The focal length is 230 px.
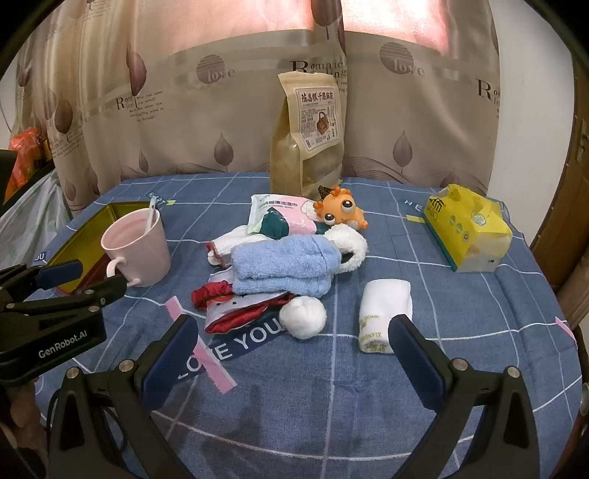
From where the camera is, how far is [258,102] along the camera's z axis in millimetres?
436

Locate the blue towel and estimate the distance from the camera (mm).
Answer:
(280, 269), 219 mm

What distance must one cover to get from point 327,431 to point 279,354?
88mm

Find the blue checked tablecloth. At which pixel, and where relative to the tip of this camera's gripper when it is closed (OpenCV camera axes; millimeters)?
(368,405), offset (64, 98, 25)

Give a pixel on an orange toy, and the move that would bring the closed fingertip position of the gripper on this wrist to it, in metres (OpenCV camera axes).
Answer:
(341,210), offset (0.062, -0.089, 0.166)

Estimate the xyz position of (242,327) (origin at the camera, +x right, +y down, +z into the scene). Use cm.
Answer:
(-5.1, 7.6, 21.1)

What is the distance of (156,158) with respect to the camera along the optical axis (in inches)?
21.66

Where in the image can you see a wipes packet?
[280,217]

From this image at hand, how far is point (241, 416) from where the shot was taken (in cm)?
14.9

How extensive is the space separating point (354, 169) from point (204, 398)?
53.3 cm

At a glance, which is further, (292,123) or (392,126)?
(392,126)

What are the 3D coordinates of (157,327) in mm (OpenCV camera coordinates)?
(-155, 88, 212)

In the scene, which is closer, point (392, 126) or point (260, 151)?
point (392, 126)

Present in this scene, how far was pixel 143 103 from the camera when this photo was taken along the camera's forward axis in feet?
1.401

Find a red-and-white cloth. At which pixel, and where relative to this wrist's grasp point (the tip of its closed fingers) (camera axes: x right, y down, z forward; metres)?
(239, 306), offset (-0.052, 0.017, 0.078)

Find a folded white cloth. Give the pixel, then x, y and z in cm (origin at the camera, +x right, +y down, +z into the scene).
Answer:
[383,313], at (8.8, 6.3, 20.4)

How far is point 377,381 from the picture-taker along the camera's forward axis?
0.566ft

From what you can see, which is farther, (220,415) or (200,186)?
(200,186)

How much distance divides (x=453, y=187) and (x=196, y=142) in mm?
605

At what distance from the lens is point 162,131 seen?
0.493 m

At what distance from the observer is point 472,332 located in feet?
0.648

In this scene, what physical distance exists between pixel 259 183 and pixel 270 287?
33.7 centimetres

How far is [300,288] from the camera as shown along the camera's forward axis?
0.228 m
